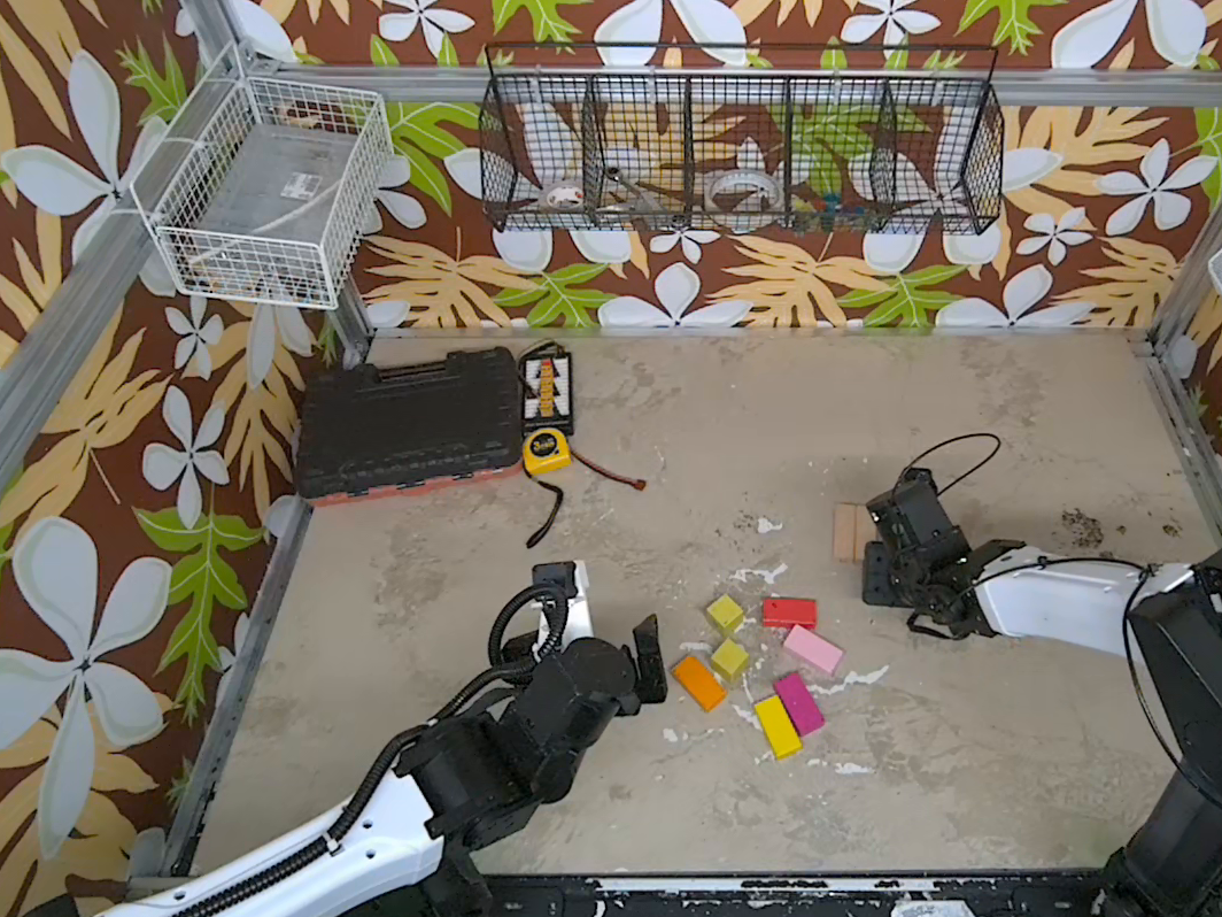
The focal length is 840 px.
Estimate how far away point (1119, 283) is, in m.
1.200
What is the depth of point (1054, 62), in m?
0.944
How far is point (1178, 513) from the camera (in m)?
1.048
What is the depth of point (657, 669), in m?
0.731
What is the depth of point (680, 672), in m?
0.900
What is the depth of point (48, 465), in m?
0.684
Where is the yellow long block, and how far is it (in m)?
(779, 727), 0.866 m
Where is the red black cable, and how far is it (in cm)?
(635, 482), 106.6 cm
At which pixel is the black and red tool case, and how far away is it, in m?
(365, 426), 1.071 m
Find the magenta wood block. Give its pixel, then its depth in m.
(806, 714), 0.879 m
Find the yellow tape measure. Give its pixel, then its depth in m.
(547, 449), 1.067 m
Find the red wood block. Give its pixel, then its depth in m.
(773, 613), 0.941 m
